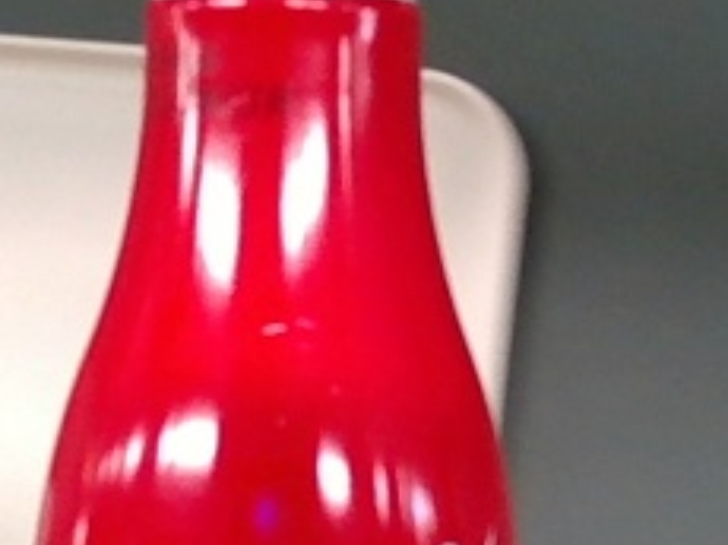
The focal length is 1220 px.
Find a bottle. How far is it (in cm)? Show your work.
Location: (273, 508)
Opposite edges: (61, 430), (495, 430)
Span in pixels = 495 − 61 = 434 px
Physical span ≈ 4.2 cm
Depth = focal length × physical span ÷ span in pixels = 1220 × 4.2 ÷ 434 = 11.8 cm
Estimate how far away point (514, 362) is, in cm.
39.7
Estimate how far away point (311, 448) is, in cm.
10.9
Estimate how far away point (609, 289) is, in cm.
39.3
